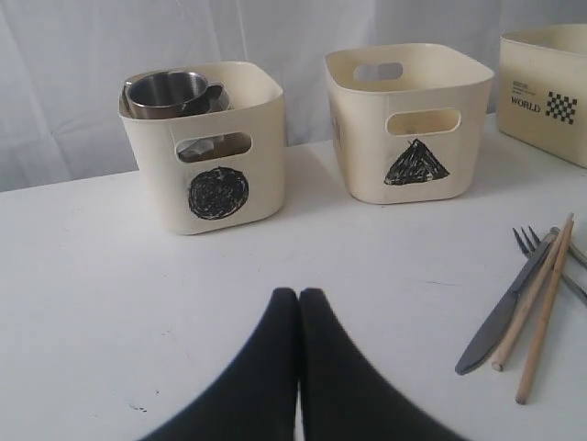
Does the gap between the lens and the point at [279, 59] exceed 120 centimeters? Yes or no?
no

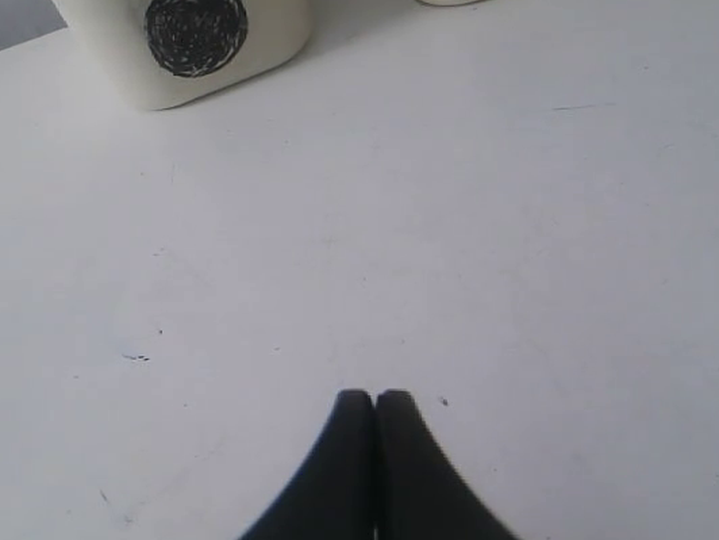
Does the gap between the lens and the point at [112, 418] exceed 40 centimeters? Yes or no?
no

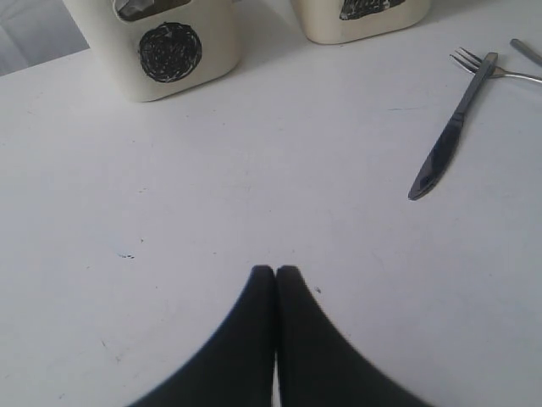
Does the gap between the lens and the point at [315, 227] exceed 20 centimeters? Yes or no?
yes

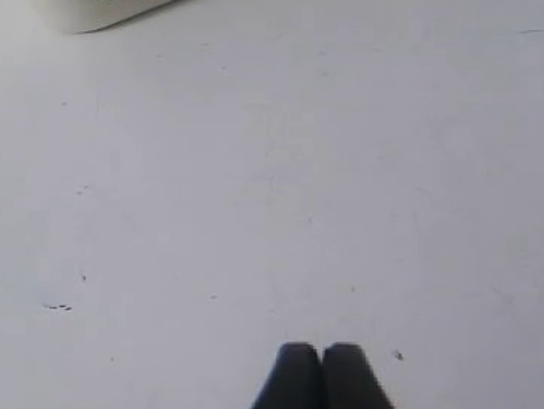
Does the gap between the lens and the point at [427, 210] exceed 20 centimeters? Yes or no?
yes

